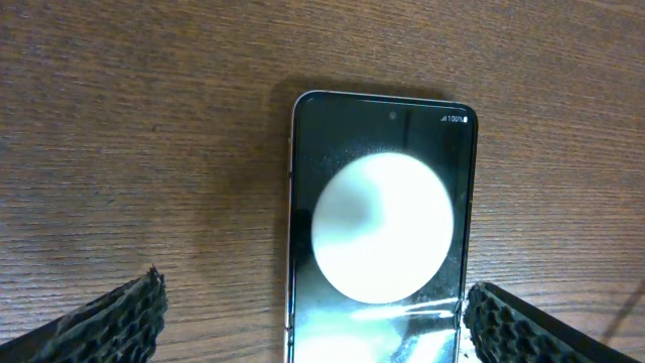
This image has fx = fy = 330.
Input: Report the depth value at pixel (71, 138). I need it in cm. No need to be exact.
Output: 10 centimetres
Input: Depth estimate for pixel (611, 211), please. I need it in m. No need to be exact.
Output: 0.16 metres
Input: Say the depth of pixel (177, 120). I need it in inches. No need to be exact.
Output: 4 inches
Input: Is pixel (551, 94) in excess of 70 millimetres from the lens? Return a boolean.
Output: true
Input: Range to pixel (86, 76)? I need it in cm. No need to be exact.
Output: 10 centimetres
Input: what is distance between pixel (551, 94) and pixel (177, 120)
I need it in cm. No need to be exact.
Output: 16 centimetres
